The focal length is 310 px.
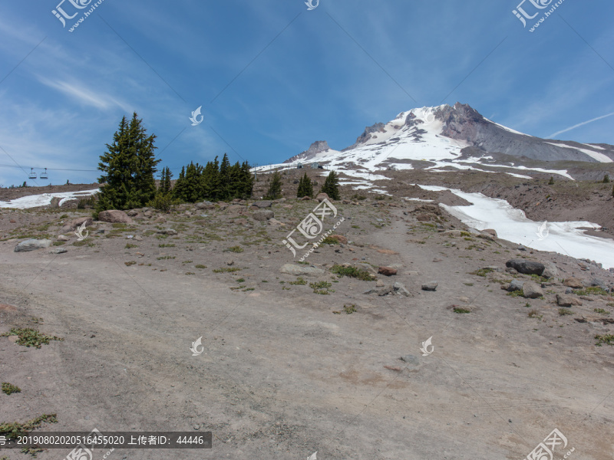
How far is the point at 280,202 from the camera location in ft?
148

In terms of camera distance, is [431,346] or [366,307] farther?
[366,307]

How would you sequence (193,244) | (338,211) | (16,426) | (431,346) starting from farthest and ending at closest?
(338,211) > (193,244) > (431,346) > (16,426)

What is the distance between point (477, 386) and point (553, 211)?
55681mm

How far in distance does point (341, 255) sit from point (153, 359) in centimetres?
1528

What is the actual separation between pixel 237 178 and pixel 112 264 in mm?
42152

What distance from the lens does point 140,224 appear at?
1033 inches

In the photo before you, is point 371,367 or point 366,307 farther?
point 366,307

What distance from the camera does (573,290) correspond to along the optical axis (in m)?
14.1

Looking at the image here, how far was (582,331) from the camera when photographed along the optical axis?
1019 centimetres

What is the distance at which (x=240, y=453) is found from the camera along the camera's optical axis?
15.0 ft

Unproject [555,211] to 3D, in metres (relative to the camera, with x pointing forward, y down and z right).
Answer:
(48.68, -2.89, 39.89)

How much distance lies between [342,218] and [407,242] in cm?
1018

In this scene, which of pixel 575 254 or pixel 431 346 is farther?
pixel 575 254

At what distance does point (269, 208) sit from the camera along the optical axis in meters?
38.1

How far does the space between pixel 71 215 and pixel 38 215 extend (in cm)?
876

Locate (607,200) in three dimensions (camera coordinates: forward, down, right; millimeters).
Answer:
(44367, -4330, 44148)

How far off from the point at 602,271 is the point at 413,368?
25.0 m

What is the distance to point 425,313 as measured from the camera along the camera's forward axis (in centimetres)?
1212

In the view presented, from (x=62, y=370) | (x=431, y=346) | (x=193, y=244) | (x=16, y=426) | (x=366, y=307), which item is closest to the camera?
(x=16, y=426)

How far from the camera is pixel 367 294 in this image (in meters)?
14.1

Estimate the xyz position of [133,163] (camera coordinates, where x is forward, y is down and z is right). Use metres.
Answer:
(31.67, -6.73, -17.52)

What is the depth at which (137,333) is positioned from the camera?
875 cm
